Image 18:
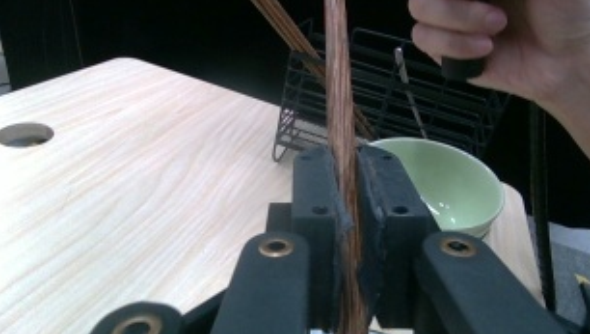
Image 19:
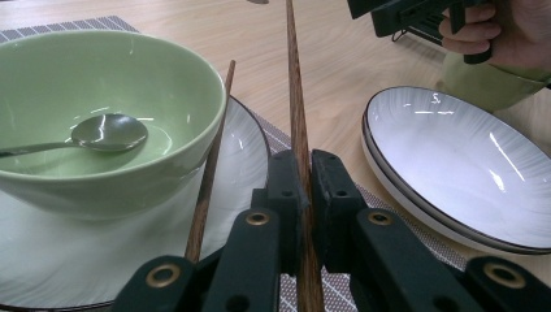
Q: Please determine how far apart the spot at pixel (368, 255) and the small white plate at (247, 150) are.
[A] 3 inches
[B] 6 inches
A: B
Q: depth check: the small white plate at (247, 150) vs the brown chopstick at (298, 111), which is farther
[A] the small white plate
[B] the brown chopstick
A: A
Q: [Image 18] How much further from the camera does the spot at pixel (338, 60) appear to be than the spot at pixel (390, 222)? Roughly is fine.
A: 2 inches.
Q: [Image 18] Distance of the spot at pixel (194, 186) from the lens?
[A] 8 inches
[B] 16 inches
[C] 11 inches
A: B
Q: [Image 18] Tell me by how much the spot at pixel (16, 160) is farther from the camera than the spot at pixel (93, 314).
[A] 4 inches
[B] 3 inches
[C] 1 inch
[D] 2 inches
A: A
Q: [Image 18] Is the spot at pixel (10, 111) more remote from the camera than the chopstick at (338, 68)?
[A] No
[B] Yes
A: B
